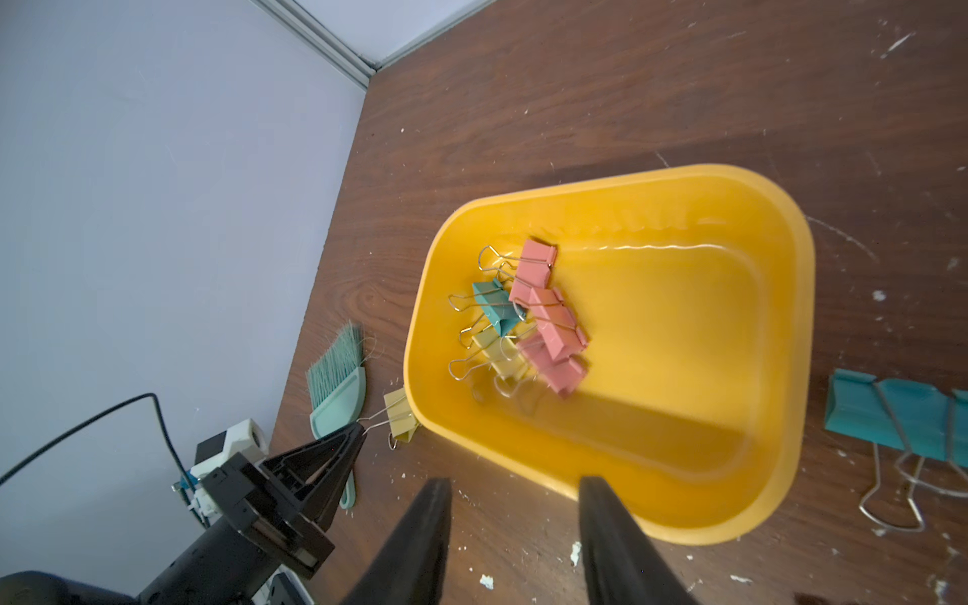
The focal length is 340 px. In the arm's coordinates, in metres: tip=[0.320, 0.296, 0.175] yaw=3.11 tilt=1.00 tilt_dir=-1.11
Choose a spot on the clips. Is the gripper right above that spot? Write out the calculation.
Clips: at (495, 307)
Going straight down, the gripper lands at: (640, 472)
Gap right in the picture: about -0.103 m
Gap up in the picture: about 0.118 m
Picture right, in the arm's axes = (cos(yaw), sin(yaw)) = (cos(3.11), sin(3.11)) = (-1.000, 0.032)
Picture up, in the arm's axes = (-sin(yaw), cos(yaw)) = (-0.032, -1.000)
Move = gap right * picture right + gap up * picture up = -0.103 * (-1.000, 0.032) + 0.118 * (-0.032, -1.000) = (0.099, -0.121) m
Goal = tip + move = (0.320, 0.296) + (0.099, -0.121) = (0.419, 0.175) m
Length of the move = sqrt(0.099^2 + (-0.121)^2) = 0.156 m
Lined up (within 0.02 m)? 0.156 >= 0.02, so no
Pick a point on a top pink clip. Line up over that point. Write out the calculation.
Top pink clip: at (557, 319)
Going straight down, the gripper lands at: (640, 472)
Gap right in the picture: about -0.046 m
Gap up in the picture: about 0.097 m
Picture right, in the arm's axes = (cos(yaw), sin(yaw)) = (cos(3.11), sin(3.11)) = (-1.000, 0.032)
Picture up, in the arm's axes = (-sin(yaw), cos(yaw)) = (-0.032, -1.000)
Move = gap right * picture right + gap up * picture up = -0.046 * (-1.000, 0.032) + 0.097 * (-0.032, -1.000) = (0.043, -0.098) m
Goal = tip + move = (0.320, 0.296) + (0.043, -0.098) = (0.363, 0.198) m
Length of the move = sqrt(0.043^2 + (-0.098)^2) = 0.107 m
Lined up to begin with (within 0.02 m)? 0.107 >= 0.02, so no
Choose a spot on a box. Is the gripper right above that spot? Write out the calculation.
Box: at (807, 294)
Going straight down, the gripper lands at: (640, 472)
Gap right in the picture: about 0.088 m
Gap up in the picture: about 0.068 m
Picture right, in the arm's axes = (cos(yaw), sin(yaw)) = (cos(3.11), sin(3.11)) = (-1.000, 0.032)
Picture up, in the arm's axes = (-sin(yaw), cos(yaw)) = (-0.032, -1.000)
Move = gap right * picture right + gap up * picture up = 0.088 * (-1.000, 0.032) + 0.068 * (-0.032, -1.000) = (-0.090, -0.065) m
Goal = tip + move = (0.320, 0.296) + (-0.090, -0.065) = (0.230, 0.231) m
Length of the move = sqrt((-0.090)^2 + (-0.065)^2) = 0.111 m
Lined up (within 0.02 m)? 0.111 >= 0.02, so no
